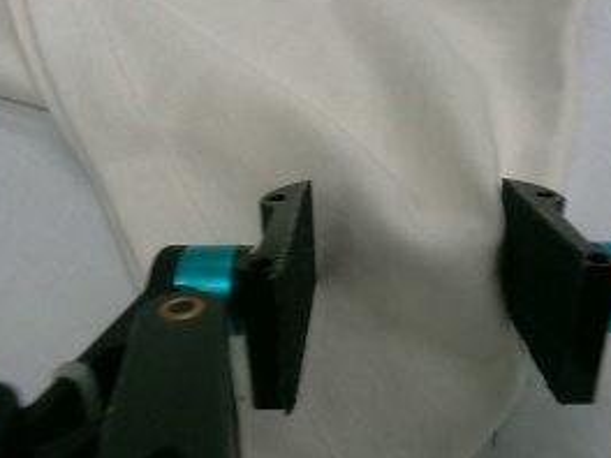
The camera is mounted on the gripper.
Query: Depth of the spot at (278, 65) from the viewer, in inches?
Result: 6.2 in.
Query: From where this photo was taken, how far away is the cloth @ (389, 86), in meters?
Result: 0.134 m.
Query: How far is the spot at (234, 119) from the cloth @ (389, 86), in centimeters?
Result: 4.6 cm.
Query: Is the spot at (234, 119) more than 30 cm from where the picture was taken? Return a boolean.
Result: False
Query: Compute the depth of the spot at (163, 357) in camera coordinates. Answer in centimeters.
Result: 6.3 cm.
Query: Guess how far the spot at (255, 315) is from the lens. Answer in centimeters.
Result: 7.5 cm.
